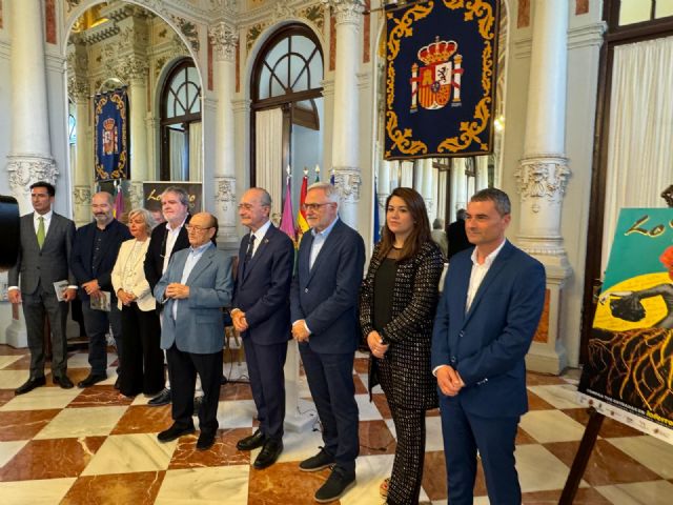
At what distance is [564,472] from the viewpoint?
2365 mm

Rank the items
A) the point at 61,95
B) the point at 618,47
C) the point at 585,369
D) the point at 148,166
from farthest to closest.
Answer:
the point at 148,166, the point at 61,95, the point at 618,47, the point at 585,369

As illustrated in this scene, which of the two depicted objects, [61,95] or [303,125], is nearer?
[61,95]

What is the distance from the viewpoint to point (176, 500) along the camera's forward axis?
2098mm

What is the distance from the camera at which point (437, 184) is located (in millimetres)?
5070

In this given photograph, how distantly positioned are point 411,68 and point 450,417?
3909 millimetres

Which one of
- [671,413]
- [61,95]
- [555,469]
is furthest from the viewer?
[61,95]

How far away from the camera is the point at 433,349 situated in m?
1.75

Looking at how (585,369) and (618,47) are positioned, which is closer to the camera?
(585,369)

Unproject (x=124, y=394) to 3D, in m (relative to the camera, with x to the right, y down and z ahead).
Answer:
(-1.58, 1.05, 3.31)

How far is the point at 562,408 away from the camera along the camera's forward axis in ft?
10.5

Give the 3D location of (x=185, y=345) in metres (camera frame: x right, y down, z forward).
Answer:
(-0.84, 0.52, 2.46)

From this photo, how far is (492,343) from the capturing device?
61.4 inches

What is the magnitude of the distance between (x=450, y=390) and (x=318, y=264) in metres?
0.86

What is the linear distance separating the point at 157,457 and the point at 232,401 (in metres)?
0.86

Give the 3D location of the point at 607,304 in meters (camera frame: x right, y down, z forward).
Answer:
(1.12, 0.21, 1.83)

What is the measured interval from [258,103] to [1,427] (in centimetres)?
502

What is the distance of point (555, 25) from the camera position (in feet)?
12.5

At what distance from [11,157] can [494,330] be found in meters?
4.77

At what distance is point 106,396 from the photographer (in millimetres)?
3324

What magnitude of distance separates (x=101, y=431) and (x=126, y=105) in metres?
5.63

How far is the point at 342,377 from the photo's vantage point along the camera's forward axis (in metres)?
2.12

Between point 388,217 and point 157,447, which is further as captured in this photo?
point 157,447
